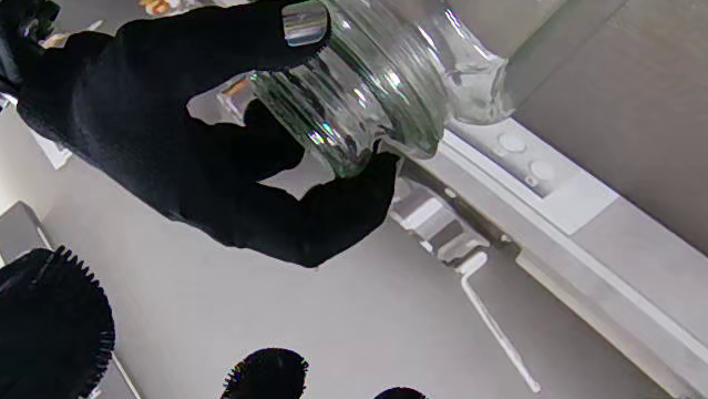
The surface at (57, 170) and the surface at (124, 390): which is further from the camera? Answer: The surface at (57, 170) is further away.
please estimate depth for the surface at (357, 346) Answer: Roughly 52.9 cm from the viewpoint.
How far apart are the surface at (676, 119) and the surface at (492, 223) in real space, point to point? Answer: About 19.2 cm.
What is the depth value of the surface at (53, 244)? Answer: About 67.9 cm from the camera.
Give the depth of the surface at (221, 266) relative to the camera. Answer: It's 60.8 cm away.
